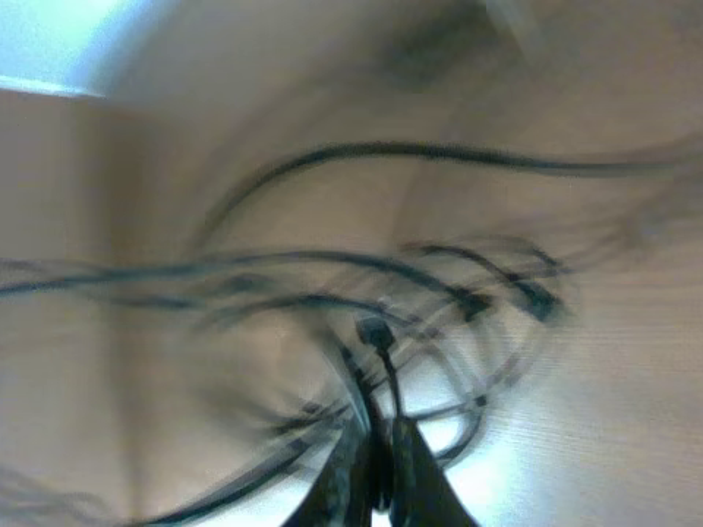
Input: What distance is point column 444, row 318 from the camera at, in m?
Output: Point column 444, row 318 sits about 0.303m away.
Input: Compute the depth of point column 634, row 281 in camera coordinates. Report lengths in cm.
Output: Around 21.4cm.
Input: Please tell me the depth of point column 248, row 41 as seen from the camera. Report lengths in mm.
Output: It's roughly 449mm from the lens.
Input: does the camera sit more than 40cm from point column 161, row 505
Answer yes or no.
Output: yes
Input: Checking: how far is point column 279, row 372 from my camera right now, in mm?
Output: Around 462mm.
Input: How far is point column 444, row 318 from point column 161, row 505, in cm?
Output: approx 66.3cm
